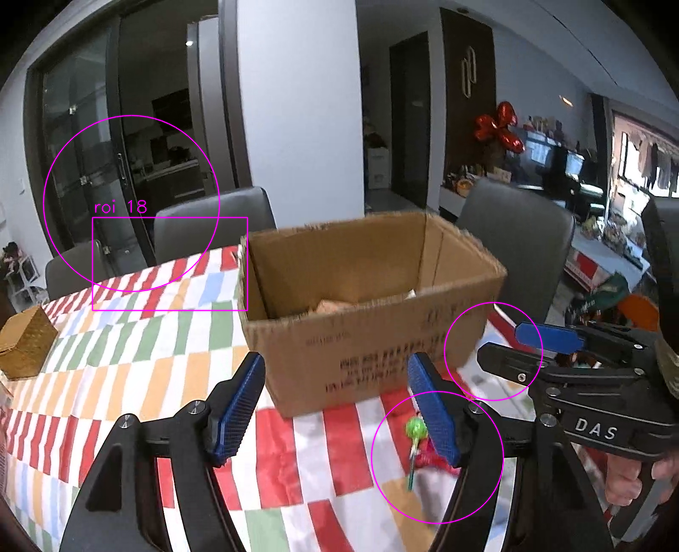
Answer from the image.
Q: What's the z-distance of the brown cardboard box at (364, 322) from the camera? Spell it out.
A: eighteen centimetres
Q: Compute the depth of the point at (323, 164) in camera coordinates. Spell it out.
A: one hundred twenty-five centimetres
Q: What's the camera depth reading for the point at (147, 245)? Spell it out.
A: one hundred thirty centimetres
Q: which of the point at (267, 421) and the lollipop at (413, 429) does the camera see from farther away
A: the point at (267, 421)
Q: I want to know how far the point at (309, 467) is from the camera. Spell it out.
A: twenty-one centimetres
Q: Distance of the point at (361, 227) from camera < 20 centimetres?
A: no
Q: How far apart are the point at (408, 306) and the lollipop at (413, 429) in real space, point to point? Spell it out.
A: thirteen centimetres
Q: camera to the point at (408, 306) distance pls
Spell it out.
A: nineteen centimetres
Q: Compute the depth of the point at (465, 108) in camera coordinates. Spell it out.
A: one hundred eighty centimetres
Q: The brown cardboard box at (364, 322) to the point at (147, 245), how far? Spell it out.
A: one hundred sixty-six centimetres
